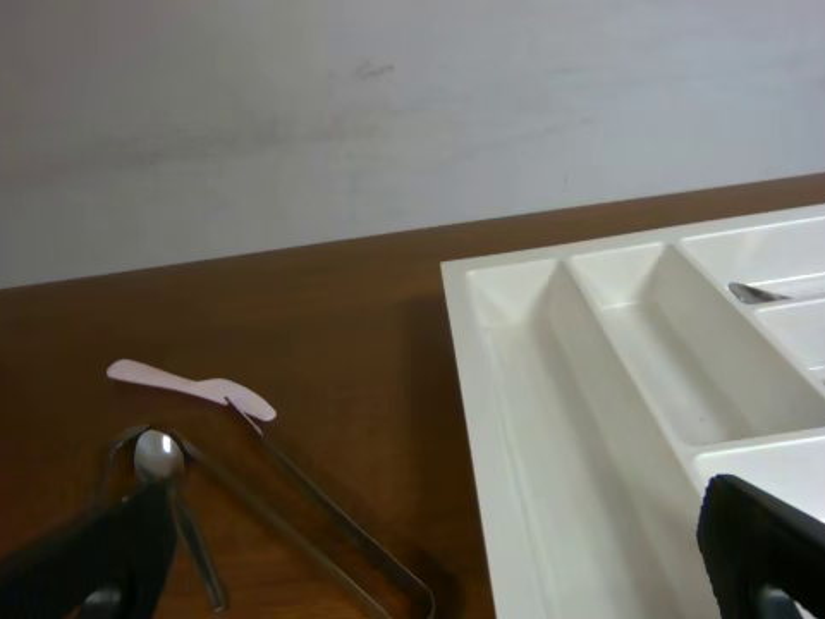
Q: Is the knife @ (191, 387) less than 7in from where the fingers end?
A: no
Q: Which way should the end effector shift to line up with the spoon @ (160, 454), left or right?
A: left
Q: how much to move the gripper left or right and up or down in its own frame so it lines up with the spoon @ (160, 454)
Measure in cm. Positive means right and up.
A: [-17.2, -15.8]
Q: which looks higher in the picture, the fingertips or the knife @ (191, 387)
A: the knife @ (191, 387)
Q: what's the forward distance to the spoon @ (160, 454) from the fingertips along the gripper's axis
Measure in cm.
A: 19.7
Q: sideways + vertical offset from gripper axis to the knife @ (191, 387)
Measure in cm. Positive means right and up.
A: [-19.0, -16.7]
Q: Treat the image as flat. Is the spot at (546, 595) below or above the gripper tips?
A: below
